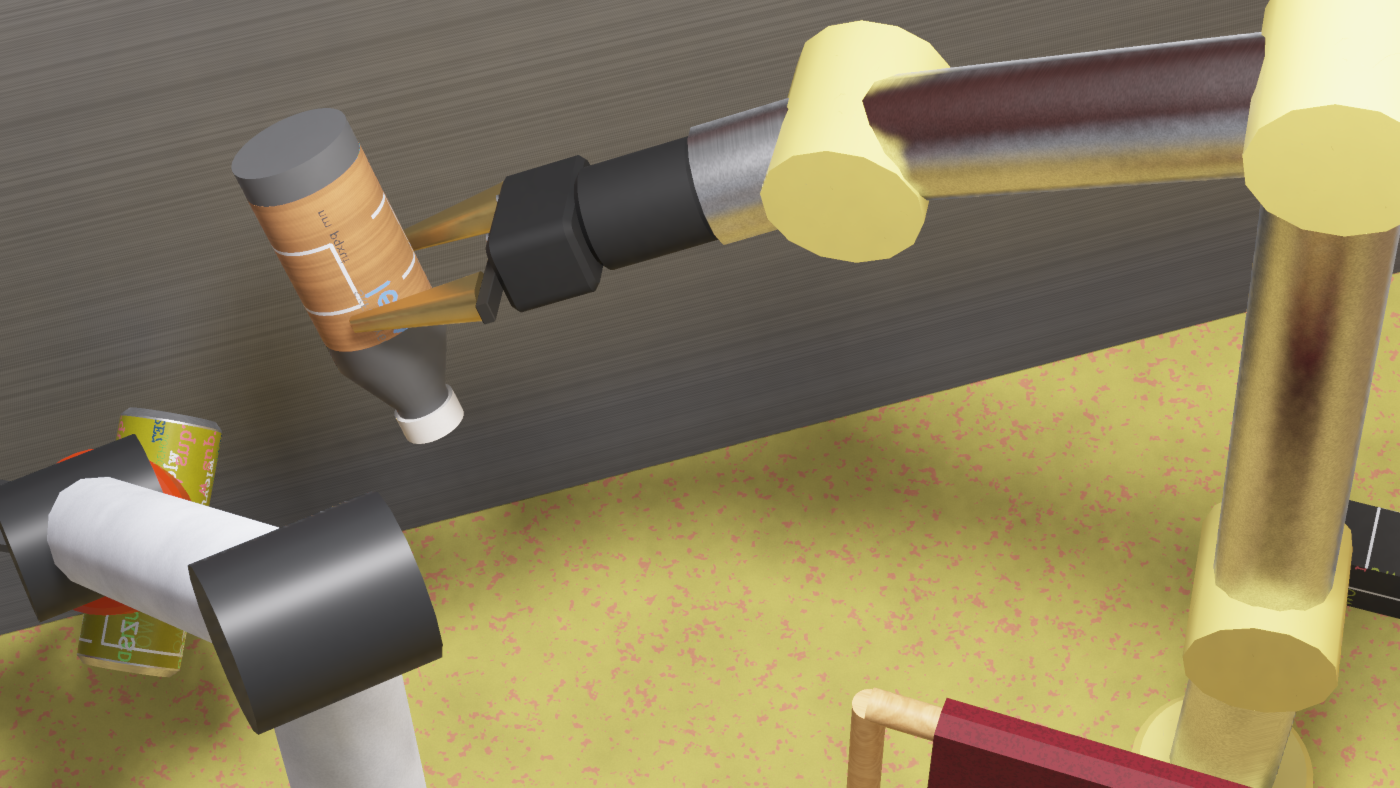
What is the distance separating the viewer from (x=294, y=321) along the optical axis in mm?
1523

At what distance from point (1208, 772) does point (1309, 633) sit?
155mm

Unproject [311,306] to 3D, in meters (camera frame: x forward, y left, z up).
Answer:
(1.301, 0.177, 0.040)

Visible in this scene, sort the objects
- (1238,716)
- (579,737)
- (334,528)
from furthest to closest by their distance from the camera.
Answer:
1. (579,737)
2. (1238,716)
3. (334,528)

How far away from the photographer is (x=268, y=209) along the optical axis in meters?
1.269

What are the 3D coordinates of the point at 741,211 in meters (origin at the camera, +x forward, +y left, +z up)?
(1.249, -0.018, 0.080)

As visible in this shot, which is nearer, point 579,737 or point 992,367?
point 579,737

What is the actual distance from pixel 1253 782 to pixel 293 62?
596 millimetres

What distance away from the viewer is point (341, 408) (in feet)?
5.229

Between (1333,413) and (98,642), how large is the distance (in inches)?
25.18

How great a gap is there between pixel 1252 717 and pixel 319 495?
56.2 cm

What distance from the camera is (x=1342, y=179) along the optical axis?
3.477 feet

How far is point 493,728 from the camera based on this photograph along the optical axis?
1538 millimetres

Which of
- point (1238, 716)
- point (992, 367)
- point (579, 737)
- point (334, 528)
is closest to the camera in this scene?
point (334, 528)

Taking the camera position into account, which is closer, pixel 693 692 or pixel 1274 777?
pixel 1274 777

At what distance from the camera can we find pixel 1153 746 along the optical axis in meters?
1.488

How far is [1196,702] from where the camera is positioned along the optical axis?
4.626 feet

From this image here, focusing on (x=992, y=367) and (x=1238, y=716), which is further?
(x=992, y=367)

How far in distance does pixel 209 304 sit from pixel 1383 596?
2.137 feet

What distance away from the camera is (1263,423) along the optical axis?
121.1cm

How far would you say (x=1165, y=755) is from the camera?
4.871 ft

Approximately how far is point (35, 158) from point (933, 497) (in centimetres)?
54.5

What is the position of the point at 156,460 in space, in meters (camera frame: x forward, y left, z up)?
(1.463, 0.278, -0.034)
